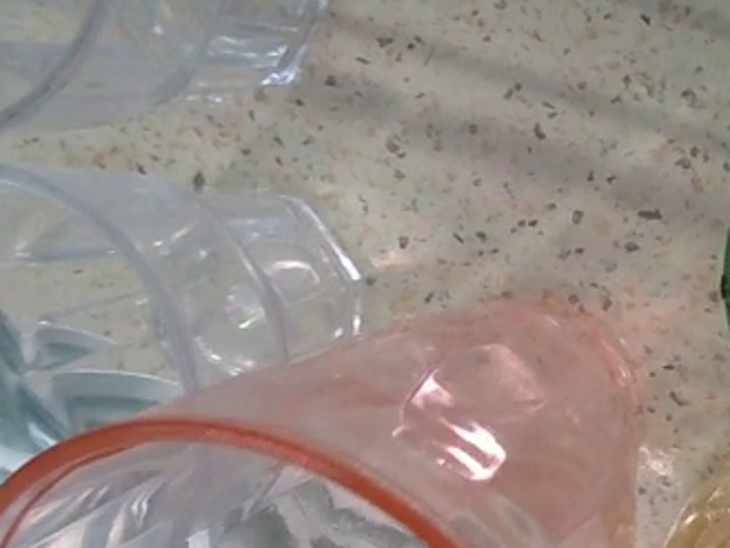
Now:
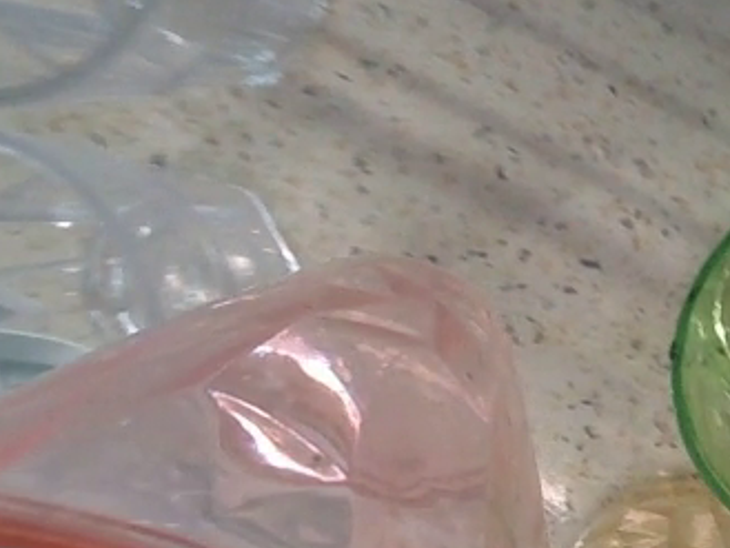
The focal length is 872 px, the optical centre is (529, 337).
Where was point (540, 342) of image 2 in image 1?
[608, 309]
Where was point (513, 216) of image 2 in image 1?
[559, 176]
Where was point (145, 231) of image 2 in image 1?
[203, 255]
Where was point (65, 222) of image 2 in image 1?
[122, 257]
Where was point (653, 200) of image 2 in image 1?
[708, 133]
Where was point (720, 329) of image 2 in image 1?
out of view
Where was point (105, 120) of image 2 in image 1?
[143, 148]
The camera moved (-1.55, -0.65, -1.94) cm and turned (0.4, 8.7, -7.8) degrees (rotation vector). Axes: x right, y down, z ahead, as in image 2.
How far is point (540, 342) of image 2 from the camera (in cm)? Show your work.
Same point in image 1: (608, 309)
Lens distortion: small
With the camera's turn undone = (608, 309) rotated by (-0.4, -8.7, 7.8) degrees = (478, 317)
Shift in x = 478 − 540 = -62 px
Pixels from centre = 478 − 529 = -51 px
Depth = (focal length × move right − pixels from centre × move ahead) / shift = (872 × (-1.55) − (-51) × (-1.94)) / (-62) = (-1351.6 − 98.94) / (-62) = -1450.54 / (-62) = 23.4 cm
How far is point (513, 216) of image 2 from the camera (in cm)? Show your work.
Same point in image 1: (559, 176)
Lens distortion: small
With the camera's turn undone = (559, 176) rotated by (-0.4, -8.7, 7.8) degrees = (448, 178)
Shift in x = 448 − 513 = -65 px
Pixels from centre = 448 − 529 = -81 px
Depth = (focal length × move right − pixels from centre × move ahead) / shift = (872 × (-1.55) − (-81) × (-1.94)) / (-65) = (-1351.6 − 157.14) / (-65) = -1508.74 / (-65) = 23.2 cm
